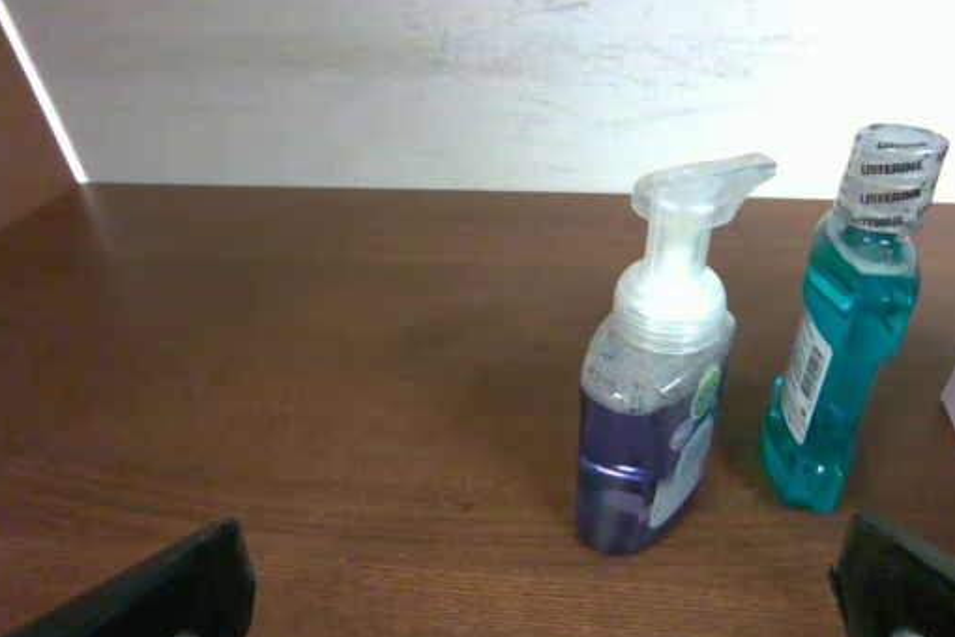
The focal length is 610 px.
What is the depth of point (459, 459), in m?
0.321
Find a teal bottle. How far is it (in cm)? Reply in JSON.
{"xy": [862, 266], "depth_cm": 23.2}
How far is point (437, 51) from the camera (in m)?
0.557
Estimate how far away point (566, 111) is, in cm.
57.7
